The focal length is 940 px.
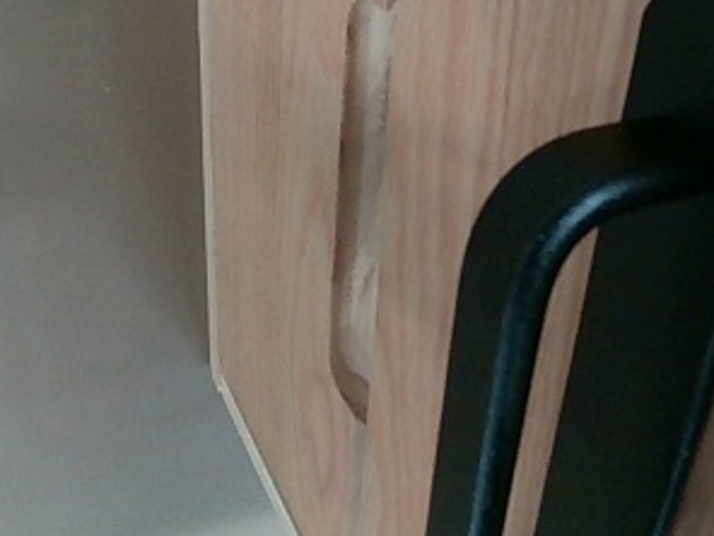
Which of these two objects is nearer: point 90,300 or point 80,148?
point 80,148

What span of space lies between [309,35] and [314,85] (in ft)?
0.047

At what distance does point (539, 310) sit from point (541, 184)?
1.7 cm

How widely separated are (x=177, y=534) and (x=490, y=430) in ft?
1.313

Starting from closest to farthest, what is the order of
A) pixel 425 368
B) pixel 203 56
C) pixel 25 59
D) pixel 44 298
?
pixel 425 368, pixel 25 59, pixel 203 56, pixel 44 298

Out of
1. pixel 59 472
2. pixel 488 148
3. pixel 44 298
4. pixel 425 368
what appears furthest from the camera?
pixel 59 472

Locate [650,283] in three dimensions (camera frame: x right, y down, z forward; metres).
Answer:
(0.044, 0.002, 0.143)

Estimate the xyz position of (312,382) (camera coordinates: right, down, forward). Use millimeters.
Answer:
(-15, 38, 313)

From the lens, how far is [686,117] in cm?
13.2

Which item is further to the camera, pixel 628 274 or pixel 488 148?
pixel 488 148

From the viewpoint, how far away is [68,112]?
1.187ft

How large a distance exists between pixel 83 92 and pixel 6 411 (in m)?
0.156

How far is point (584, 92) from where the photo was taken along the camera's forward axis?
6.21 inches

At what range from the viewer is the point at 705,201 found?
0.130 meters

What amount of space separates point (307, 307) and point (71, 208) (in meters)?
0.134

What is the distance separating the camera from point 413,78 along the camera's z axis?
0.209m

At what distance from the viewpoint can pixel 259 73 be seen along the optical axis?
310 millimetres

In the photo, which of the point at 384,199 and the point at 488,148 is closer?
the point at 488,148

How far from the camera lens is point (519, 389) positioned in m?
0.135

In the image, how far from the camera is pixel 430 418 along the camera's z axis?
234 mm

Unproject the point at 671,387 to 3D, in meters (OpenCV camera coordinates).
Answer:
(0.047, 0.018, 0.144)

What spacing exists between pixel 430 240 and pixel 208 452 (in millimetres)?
301

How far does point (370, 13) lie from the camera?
0.226 m
